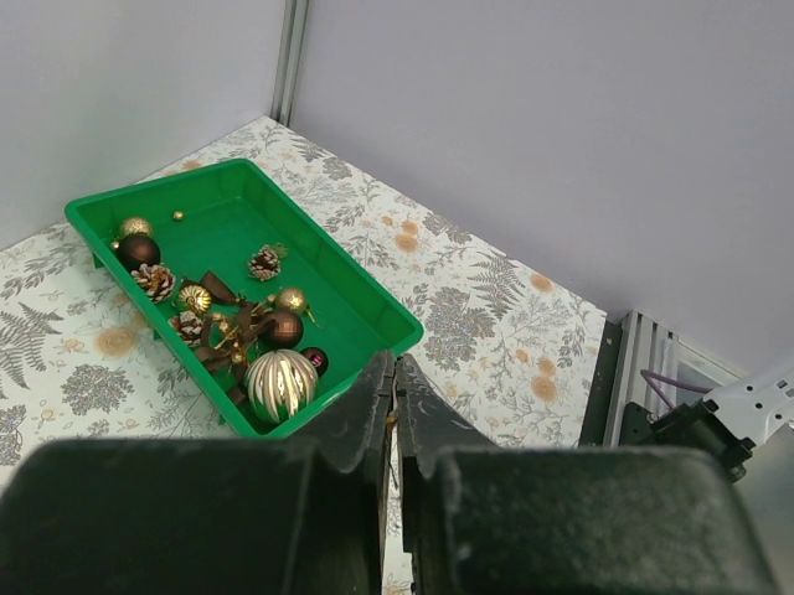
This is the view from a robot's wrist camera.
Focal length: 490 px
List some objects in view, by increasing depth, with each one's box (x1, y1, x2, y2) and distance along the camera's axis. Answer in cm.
- gold ball ornament: [246, 350, 319, 424]; 47.1 cm
- pine cone: [169, 311, 203, 347]; 51.6 cm
- pine cone: [132, 264, 175, 304]; 54.0 cm
- brown ball ornament: [300, 347, 329, 377]; 54.4 cm
- brown ball ornament: [261, 310, 304, 350]; 54.8 cm
- brown ribbon: [195, 301, 275, 404]; 54.9 cm
- gold ball ornament: [176, 284, 212, 316]; 55.1 cm
- brown ball ornament: [115, 236, 161, 271]; 55.1 cm
- gold ball ornament: [119, 217, 153, 239]; 58.4 cm
- brown ribbon: [200, 271, 243, 305]; 58.6 cm
- gold ball ornament: [273, 288, 308, 316]; 58.7 cm
- pine cone: [248, 244, 287, 281]; 61.4 cm
- green plastic tray: [66, 160, 423, 438]; 67.8 cm

